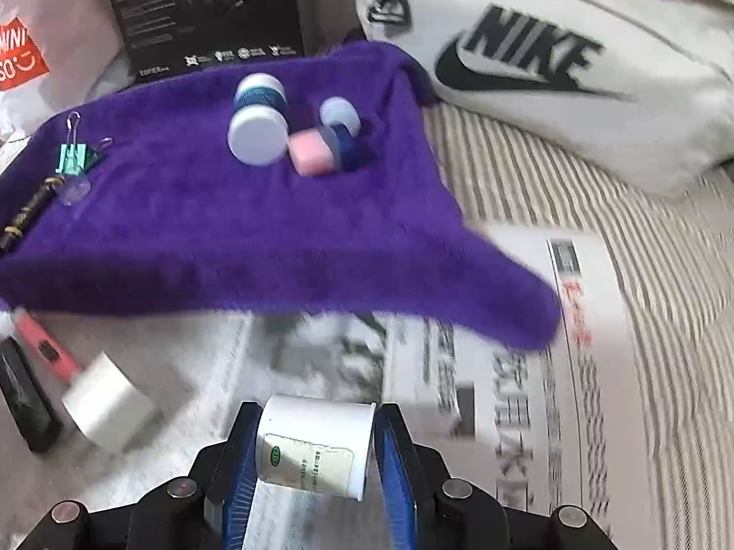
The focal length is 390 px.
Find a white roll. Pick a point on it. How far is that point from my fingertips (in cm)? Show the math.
Where the fingertips would meet: at (323, 421), depth ≈ 12.9 cm
White roll: at (313, 445), depth ≈ 10.1 cm
Ahead = object depth − fingertip depth = 10.1 − 12.9 = -2.8 cm
Right of the fingertips ≈ -0.3 cm
Down from the fingertips ≈ -0.1 cm
Total distance = √(ahead² + right² + down²) = √((-2.8)² + (-0.3)² + (-0.1)²) = 2.8 cm
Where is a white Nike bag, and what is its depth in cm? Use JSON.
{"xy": [567, 24], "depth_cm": 15.8}
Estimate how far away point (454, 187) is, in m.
0.213
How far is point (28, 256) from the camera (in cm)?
16.3
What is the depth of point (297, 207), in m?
0.202
